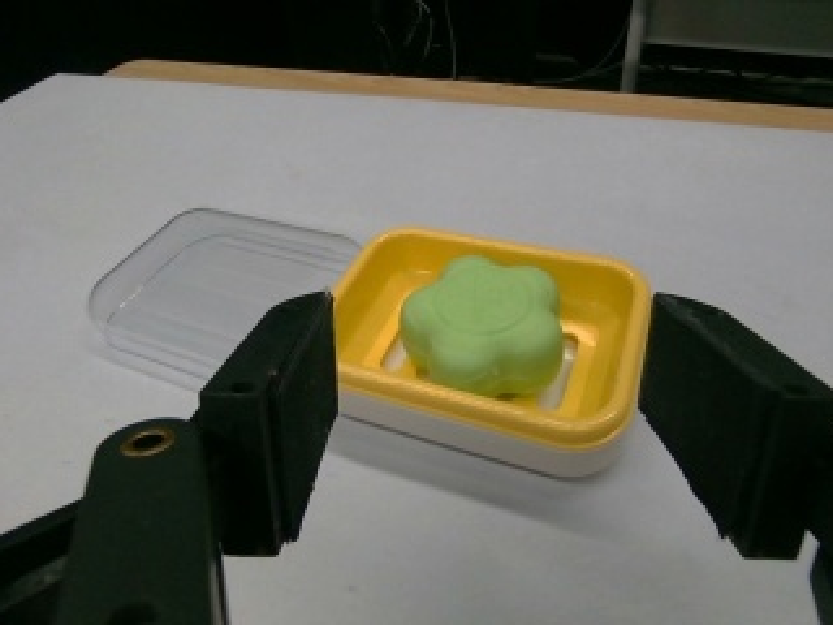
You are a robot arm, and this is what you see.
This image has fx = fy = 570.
1. If a sheet were pulled sideways across the picture so it covered the soap before the lid, which side would it come from, left or right?
right
2. A bar sliding in from the right side of the image would reach which one last, the soap or the lid?
the lid
